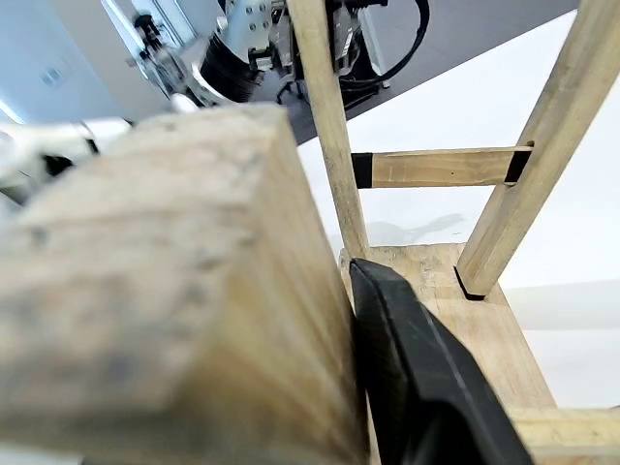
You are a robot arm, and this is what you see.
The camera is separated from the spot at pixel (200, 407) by 3.9 centimetres.
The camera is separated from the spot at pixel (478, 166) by 20.6 centimetres.
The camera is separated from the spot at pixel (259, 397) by 4.8 centimetres.
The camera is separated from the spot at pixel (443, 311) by 27.4 centimetres.
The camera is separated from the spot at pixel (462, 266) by 28.4 centimetres.
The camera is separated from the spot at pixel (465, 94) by 51.7 centimetres.
